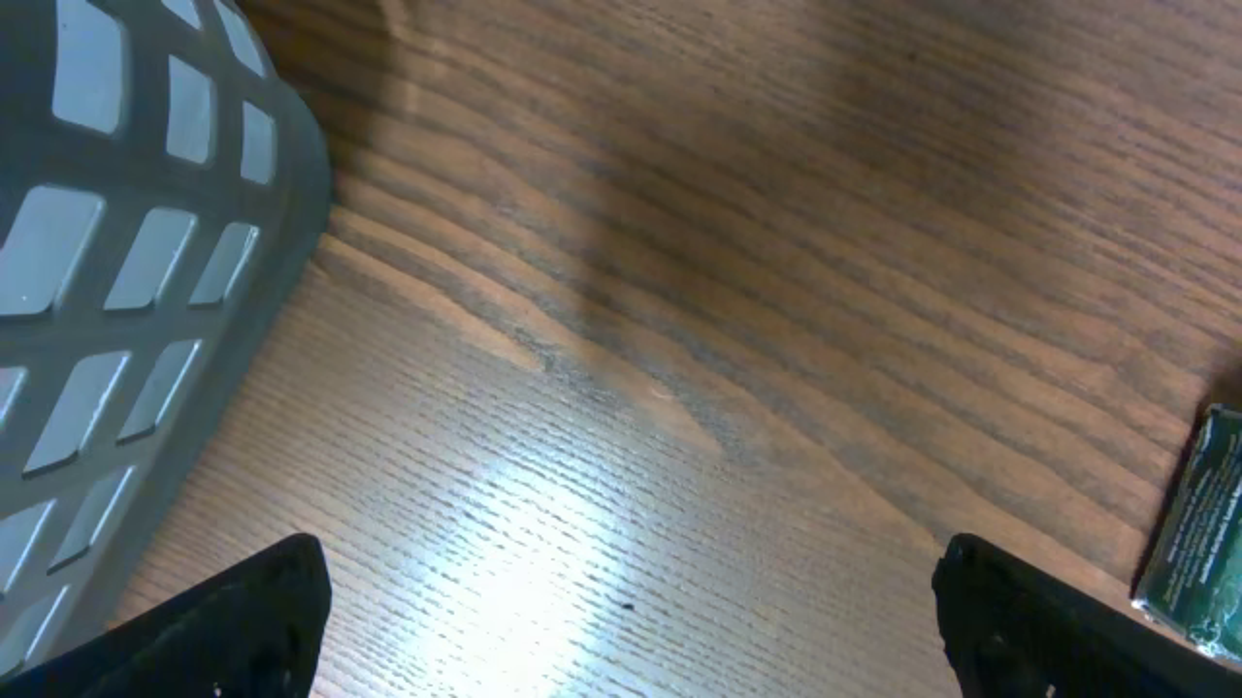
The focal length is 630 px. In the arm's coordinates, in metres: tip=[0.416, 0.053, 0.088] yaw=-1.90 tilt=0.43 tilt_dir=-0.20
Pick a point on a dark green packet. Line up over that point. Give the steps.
Dark green packet: pixel (1188, 592)
Going straight down, the gripper lands at: (643, 450)
Gap right in the picture: about 0.151 m
Gap up in the picture: about -0.034 m
Picture right, in the arm's axes = (cos(yaw), sin(yaw)) = (cos(-1.90), sin(-1.90)) = (-0.323, -0.946)
Picture up, in the arm's axes = (-sin(yaw), cos(yaw)) = (0.946, -0.323)
Move = gap right * picture right + gap up * picture up = 0.151 * (-0.323, -0.946) + (-0.034) * (0.946, -0.323) = (-0.081, -0.132) m
New position = tip + move = (0.416, 0.053) + (-0.081, -0.132) = (0.335, -0.079) m
Distance to move = sqrt((-0.081)^2 + (-0.132)^2) = 0.155 m
Lined up before the move (within 0.02 m)? 0.155 >= 0.02, so no
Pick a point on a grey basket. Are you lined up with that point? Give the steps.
Grey basket: pixel (165, 156)
Going straight down, the gripper lands at: (643, 450)
Gap right in the picture: about -0.089 m
Gap up in the picture: about 0.070 m
Picture right, in the arm's axes = (cos(yaw), sin(yaw)) = (cos(-1.90), sin(-1.90)) = (-0.323, -0.946)
Picture up, in the arm's axes = (-sin(yaw), cos(yaw)) = (0.946, -0.323)
Move = gap right * picture right + gap up * picture up = -0.089 * (-0.323, -0.946) + 0.070 * (0.946, -0.323) = (0.095, 0.062) m
New position = tip + move = (0.416, 0.053) + (0.095, 0.062) = (0.511, 0.115) m
Distance to move = sqrt(0.095^2 + 0.062^2) = 0.113 m
Lined up (within 0.02 m)? 0.113 >= 0.02, so no
